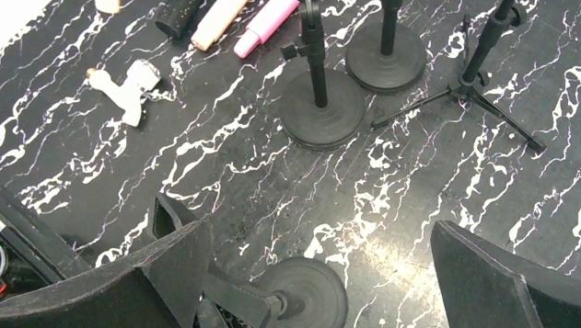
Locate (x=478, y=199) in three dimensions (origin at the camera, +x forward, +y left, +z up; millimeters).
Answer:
(463, -228, -43)

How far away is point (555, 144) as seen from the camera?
0.47m

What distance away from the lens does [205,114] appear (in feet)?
1.84

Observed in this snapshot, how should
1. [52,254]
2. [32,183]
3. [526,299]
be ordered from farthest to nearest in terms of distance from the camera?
[32,183], [52,254], [526,299]

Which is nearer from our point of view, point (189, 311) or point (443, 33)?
point (189, 311)

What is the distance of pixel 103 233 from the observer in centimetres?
52.4

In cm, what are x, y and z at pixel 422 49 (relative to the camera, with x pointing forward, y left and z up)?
(52.5, -17.7, 15.4)

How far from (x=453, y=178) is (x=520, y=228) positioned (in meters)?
0.10

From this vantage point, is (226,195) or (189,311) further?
(226,195)

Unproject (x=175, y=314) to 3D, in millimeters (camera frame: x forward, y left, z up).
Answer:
(116, 33, -43)

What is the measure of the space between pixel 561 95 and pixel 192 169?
1.608 ft

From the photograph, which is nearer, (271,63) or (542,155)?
(542,155)

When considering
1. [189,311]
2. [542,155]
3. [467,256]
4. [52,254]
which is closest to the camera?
[467,256]

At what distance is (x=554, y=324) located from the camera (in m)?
0.07

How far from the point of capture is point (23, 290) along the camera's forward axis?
51.5cm

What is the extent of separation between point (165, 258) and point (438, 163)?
436 mm

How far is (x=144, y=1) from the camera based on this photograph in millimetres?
643

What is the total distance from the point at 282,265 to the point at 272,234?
0.04 metres

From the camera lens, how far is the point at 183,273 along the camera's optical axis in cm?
12.4

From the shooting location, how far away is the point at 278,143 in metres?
0.53

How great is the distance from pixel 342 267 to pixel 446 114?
0.781 ft

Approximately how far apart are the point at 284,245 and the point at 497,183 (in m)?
0.27

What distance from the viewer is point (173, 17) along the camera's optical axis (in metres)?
0.58
